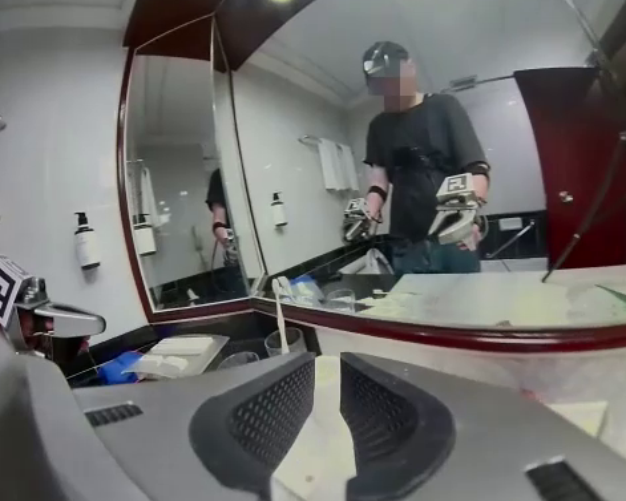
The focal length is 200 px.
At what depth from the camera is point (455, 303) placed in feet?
1.629

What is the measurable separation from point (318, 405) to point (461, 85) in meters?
2.486

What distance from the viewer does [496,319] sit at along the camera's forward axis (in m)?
0.362

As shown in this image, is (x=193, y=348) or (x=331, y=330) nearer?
(x=331, y=330)

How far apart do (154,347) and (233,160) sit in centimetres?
78.9

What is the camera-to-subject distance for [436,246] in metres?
0.761

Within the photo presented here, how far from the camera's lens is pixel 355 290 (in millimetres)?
816

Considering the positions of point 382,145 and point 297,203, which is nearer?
point 382,145

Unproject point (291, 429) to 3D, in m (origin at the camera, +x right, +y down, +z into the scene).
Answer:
(-0.012, 0.084, 0.075)

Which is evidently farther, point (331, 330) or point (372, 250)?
point (372, 250)

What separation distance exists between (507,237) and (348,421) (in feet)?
8.385

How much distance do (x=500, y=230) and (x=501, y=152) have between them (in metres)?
0.829

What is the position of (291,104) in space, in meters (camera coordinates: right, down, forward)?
(-0.156, -0.965, 1.151)

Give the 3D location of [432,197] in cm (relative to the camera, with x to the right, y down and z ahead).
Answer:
(48.0, -21.6, 71.0)

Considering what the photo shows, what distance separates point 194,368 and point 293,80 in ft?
5.433

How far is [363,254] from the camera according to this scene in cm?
172.1

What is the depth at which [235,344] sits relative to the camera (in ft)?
1.817

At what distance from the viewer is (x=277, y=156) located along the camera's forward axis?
1.039 m

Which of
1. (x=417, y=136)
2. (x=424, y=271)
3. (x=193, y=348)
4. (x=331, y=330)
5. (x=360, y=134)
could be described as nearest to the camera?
(x=331, y=330)

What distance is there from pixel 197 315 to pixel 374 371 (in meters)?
0.622

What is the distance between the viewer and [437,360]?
23.6 centimetres

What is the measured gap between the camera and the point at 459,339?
212 millimetres

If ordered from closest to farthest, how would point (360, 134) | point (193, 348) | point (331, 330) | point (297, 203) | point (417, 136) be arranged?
1. point (331, 330)
2. point (193, 348)
3. point (417, 136)
4. point (297, 203)
5. point (360, 134)
